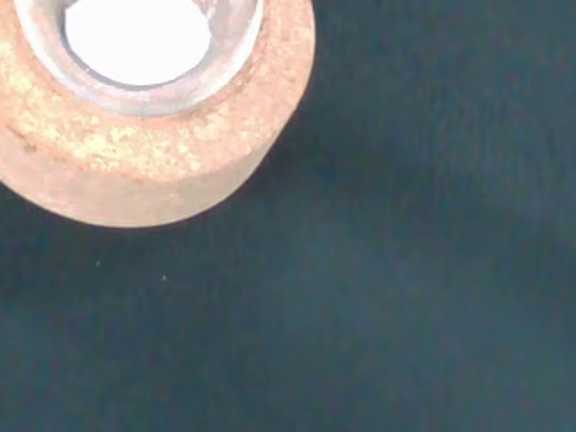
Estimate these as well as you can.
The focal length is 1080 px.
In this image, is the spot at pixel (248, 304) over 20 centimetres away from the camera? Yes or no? Yes
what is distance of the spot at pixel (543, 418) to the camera Approximately 26.0 centimetres
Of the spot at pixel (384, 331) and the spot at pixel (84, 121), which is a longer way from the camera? The spot at pixel (384, 331)
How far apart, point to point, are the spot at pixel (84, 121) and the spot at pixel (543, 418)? Approximately 13.0 centimetres
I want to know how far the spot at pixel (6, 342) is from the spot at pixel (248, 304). Approximately 5.4 centimetres
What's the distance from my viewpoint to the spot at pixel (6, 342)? Approximately 22.8 centimetres
